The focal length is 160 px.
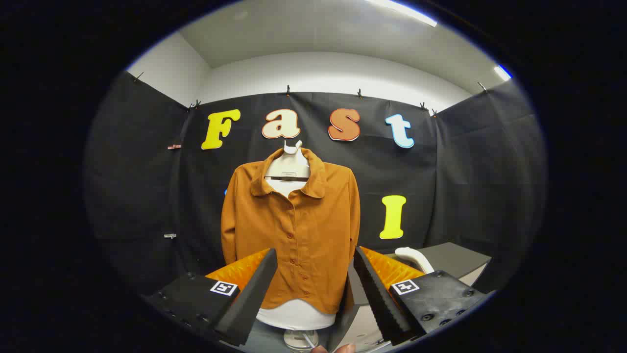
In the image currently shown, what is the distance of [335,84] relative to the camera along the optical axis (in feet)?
3.21

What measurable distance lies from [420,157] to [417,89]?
775mm

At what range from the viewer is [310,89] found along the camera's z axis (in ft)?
3.18

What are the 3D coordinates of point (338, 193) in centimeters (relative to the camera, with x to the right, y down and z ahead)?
(6.4, 3.6, 47.2)

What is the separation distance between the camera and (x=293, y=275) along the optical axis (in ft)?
1.37

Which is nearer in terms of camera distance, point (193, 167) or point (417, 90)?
point (193, 167)

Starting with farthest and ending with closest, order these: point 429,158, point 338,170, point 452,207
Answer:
point 429,158, point 452,207, point 338,170

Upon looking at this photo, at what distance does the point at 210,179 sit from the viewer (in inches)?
32.83

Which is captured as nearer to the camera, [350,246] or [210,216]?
[350,246]

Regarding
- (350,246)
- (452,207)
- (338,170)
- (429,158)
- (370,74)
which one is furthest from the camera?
(370,74)

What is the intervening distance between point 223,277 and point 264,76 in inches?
56.44

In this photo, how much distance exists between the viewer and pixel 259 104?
0.92 m

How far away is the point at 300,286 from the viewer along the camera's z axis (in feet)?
1.34

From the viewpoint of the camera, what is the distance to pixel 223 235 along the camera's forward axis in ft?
1.40

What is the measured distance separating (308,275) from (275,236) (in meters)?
0.18

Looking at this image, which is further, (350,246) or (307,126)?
(307,126)

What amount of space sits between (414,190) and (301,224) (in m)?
0.82

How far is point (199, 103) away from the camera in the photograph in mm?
906

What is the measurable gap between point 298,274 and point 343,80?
1.38m

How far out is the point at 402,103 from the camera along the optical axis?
0.97 metres

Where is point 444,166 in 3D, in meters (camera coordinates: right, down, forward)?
(0.878, -0.129, 0.850)

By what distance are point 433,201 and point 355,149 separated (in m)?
0.70

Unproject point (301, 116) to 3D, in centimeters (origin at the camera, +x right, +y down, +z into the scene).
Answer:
(-9.6, -48.3, 93.0)
